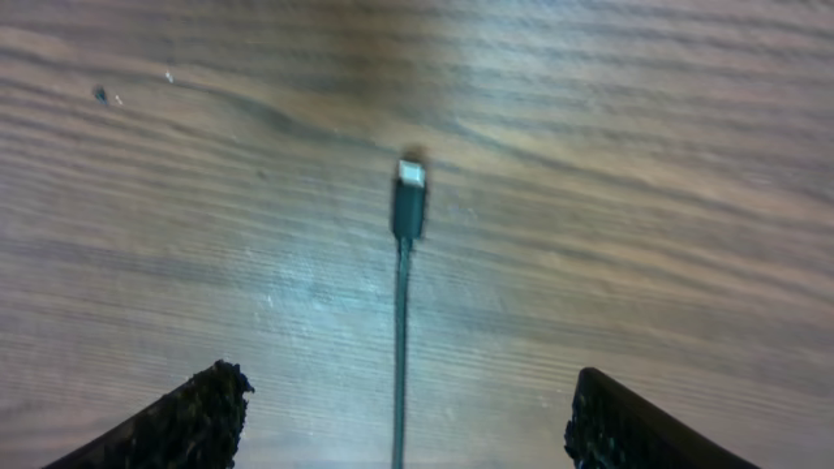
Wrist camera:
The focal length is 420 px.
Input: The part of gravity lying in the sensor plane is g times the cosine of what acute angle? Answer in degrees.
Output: 64
